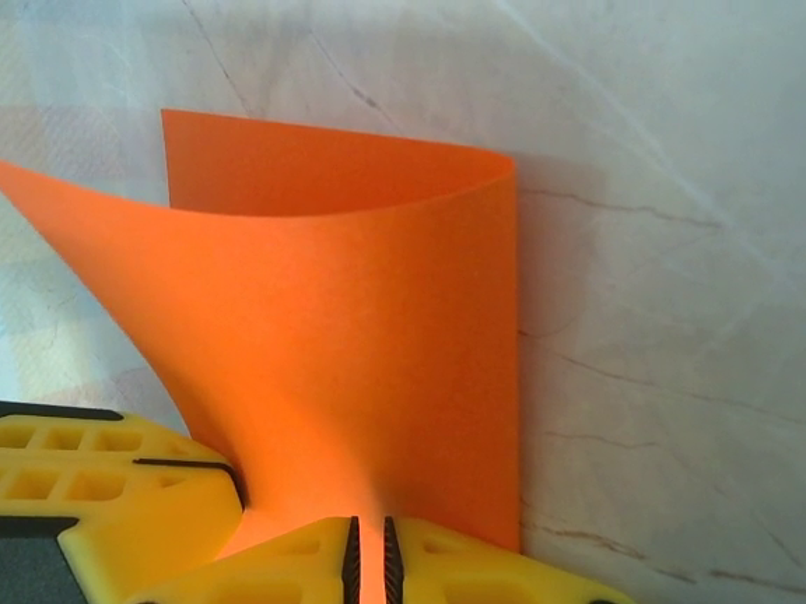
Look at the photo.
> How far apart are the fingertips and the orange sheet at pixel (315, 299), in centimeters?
That's about 4.4 centimeters.
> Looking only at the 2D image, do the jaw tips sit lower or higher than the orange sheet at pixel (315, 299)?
In the 2D image, the jaw tips appear lower than the orange sheet at pixel (315, 299).
